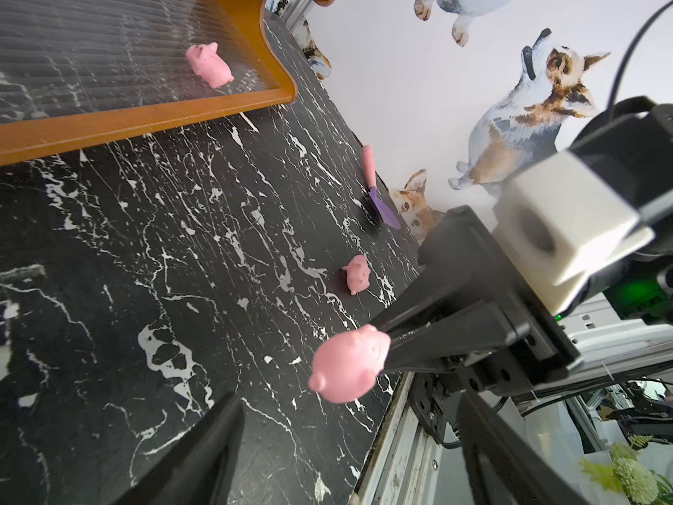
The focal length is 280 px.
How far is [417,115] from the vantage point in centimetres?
64.8

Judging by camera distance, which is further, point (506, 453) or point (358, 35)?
point (358, 35)

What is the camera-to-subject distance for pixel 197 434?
7.8 centimetres

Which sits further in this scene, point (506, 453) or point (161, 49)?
point (161, 49)

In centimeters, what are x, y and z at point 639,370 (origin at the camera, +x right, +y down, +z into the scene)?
(63.0, 22.8, 55.1)

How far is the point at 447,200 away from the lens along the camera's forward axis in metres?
0.662

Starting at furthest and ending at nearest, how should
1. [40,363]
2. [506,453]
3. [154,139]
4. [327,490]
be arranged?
[154,139] > [327,490] > [40,363] > [506,453]

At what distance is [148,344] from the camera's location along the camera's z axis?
0.637 feet

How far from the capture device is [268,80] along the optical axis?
0.450 meters

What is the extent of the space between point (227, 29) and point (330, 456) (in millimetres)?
537

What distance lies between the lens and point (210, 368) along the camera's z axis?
21.6cm

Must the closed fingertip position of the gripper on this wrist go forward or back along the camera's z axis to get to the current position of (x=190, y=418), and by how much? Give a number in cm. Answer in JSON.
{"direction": "forward", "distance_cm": 9.7}

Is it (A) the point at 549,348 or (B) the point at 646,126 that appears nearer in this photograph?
(B) the point at 646,126

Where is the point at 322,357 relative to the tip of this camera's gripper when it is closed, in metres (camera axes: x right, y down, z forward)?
(-0.011, -0.008, 0.022)

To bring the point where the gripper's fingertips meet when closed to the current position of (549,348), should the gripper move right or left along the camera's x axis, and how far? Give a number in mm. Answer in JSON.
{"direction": "right", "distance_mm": 95}

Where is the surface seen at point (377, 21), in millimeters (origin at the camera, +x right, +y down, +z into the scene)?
(97, -502, 639)

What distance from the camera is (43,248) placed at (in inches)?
7.00

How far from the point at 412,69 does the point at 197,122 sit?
0.521 metres

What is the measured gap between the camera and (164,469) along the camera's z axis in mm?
67

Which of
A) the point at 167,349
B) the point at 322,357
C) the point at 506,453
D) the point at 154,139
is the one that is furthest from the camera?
the point at 154,139

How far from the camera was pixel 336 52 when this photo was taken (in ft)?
2.293

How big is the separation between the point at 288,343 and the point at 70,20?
1.077ft

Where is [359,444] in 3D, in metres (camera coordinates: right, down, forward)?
(0.024, 0.178, 0.283)

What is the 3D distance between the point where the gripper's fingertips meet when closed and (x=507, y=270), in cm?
10.2

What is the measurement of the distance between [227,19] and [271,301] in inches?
16.44

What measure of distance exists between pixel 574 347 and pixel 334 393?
112 mm

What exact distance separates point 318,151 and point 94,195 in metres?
0.345
